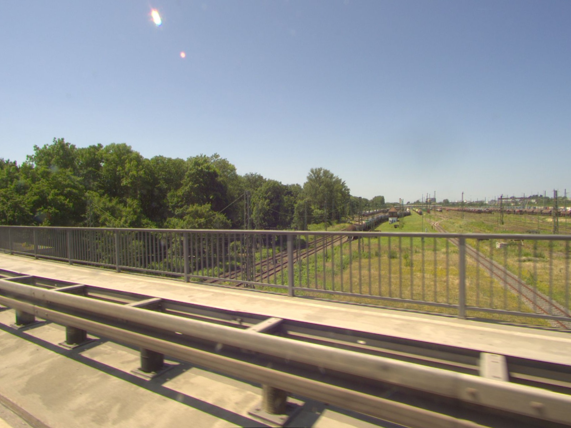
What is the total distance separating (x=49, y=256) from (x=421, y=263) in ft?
196

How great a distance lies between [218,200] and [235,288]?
3616 cm

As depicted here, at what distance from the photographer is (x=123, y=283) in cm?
666

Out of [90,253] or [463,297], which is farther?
[463,297]

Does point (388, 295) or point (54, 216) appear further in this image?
point (54, 216)

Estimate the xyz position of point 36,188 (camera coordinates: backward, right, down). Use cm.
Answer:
(-4846, -3541, -348)

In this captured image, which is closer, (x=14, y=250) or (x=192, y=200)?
(x=14, y=250)

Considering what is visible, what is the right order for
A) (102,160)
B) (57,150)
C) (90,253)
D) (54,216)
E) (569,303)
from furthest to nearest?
1. (102,160)
2. (57,150)
3. (54,216)
4. (569,303)
5. (90,253)

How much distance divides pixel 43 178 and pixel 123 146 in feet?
71.5

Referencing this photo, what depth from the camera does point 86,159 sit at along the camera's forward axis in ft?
228

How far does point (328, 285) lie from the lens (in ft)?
135

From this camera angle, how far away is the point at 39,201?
4796 centimetres

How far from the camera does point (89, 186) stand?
66454mm

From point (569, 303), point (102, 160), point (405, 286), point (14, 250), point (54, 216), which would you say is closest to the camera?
point (14, 250)

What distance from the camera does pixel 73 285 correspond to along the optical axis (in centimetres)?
665

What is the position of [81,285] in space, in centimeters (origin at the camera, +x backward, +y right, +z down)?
(-656, -392, 133)

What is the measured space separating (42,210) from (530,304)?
5961 centimetres

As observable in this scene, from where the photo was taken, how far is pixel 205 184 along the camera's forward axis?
76.7m

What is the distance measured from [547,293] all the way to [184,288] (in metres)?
42.4

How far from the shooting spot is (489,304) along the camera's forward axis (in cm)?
3470

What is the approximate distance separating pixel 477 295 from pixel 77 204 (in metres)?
58.9

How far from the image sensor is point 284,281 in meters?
43.3

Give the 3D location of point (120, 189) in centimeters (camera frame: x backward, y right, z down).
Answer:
(-7508, -3595, -512)
